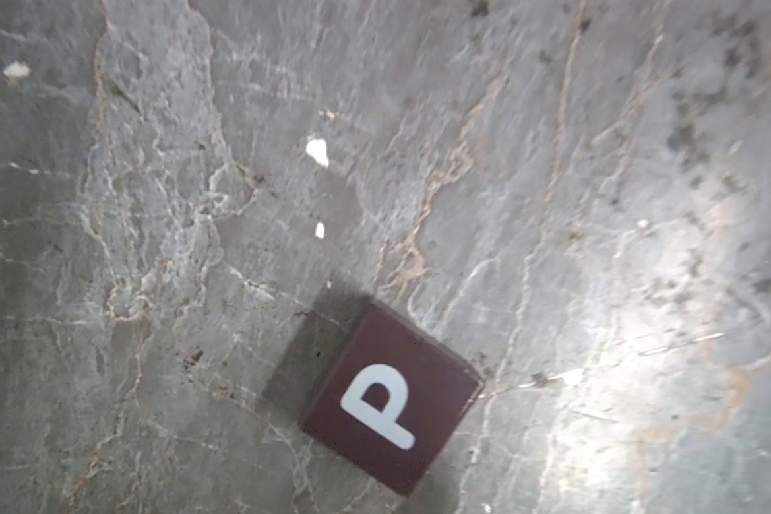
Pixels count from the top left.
How wide should I open the fingers to get around the block at (401, 390)? [millimeters]
28

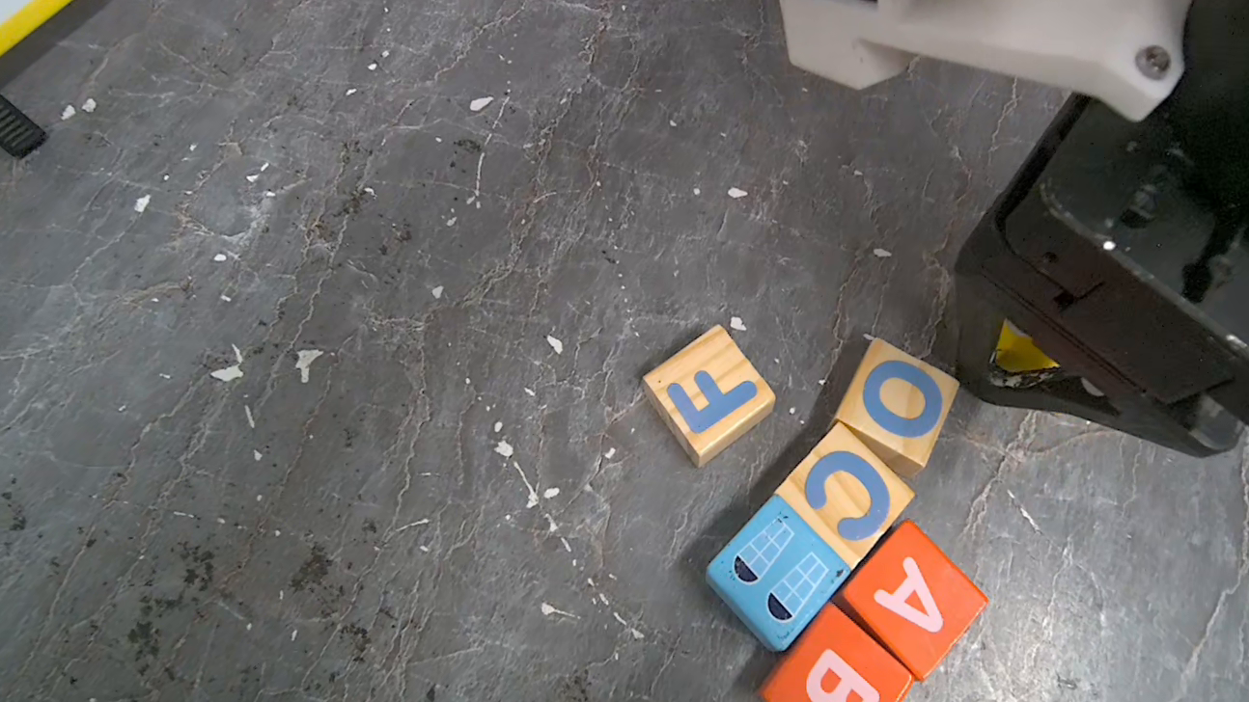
How wide should I open the fingers to get around the plain wooden block at (899, 397)? [millimeters]
30

